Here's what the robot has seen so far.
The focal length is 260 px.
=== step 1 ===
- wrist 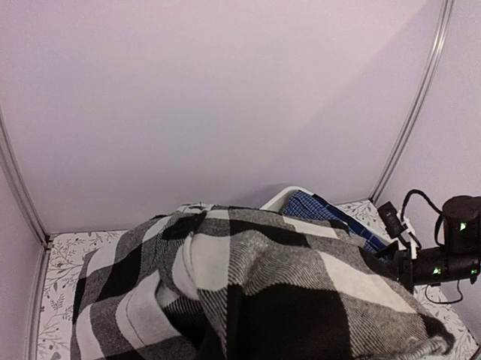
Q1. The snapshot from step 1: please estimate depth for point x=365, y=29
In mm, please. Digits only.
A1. 520

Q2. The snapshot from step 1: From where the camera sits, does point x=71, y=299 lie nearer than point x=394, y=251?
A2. no

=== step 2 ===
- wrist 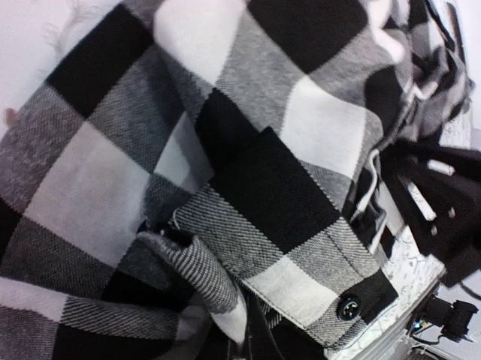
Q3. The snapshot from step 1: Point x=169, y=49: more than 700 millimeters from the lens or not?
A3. no

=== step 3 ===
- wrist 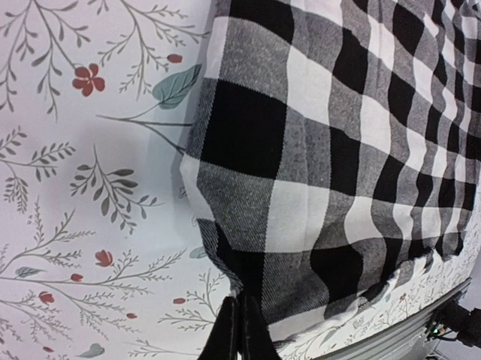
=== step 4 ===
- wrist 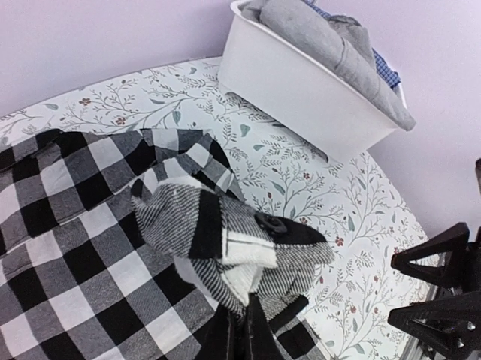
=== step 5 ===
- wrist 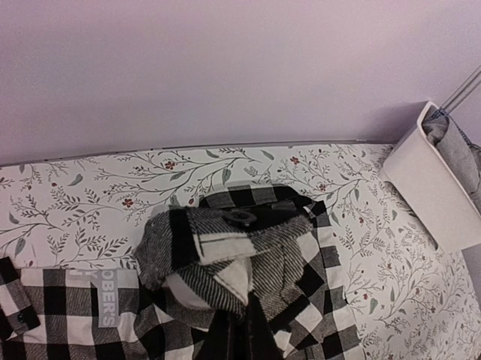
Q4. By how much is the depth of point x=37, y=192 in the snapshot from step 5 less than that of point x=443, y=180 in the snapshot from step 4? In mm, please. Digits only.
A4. 168

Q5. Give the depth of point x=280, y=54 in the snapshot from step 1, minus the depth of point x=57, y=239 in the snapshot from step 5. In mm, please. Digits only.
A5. 229

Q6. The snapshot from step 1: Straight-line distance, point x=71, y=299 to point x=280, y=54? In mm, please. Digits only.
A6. 737

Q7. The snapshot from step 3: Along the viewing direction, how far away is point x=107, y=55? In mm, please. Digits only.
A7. 115

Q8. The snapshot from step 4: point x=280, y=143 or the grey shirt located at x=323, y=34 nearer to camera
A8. grey shirt located at x=323, y=34

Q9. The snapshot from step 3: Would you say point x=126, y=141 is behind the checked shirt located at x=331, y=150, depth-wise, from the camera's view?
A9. no

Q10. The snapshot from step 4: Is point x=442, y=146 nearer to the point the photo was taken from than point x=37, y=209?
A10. no

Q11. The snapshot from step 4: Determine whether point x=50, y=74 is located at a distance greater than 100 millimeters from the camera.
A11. yes

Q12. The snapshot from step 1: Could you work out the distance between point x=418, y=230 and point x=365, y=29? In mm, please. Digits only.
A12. 700

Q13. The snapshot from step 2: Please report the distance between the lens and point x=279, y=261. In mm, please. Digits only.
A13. 82

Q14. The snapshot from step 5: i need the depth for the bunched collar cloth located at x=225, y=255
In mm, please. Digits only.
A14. 82

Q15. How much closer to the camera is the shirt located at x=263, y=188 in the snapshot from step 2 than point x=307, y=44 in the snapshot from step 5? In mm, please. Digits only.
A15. 240

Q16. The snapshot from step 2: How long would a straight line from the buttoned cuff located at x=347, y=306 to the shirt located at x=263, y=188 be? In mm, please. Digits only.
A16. 63

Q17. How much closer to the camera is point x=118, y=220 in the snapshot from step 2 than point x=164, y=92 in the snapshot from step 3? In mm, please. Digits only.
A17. 42

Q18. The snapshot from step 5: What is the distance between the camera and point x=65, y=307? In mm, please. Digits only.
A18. 244

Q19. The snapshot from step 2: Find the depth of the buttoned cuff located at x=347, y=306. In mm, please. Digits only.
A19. 90

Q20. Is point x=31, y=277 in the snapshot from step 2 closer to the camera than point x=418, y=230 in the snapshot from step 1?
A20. yes

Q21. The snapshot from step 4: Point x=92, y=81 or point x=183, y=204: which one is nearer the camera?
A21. point x=183, y=204

